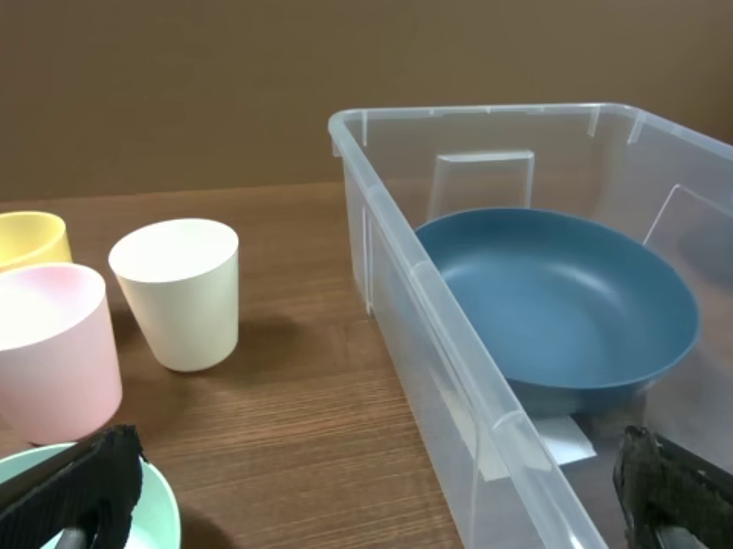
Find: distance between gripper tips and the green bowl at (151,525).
Around 0.186 m
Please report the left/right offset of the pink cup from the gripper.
0.206 m left
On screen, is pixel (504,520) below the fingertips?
Yes
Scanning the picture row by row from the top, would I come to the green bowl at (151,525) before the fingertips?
No
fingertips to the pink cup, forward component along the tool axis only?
Around 0.169 m
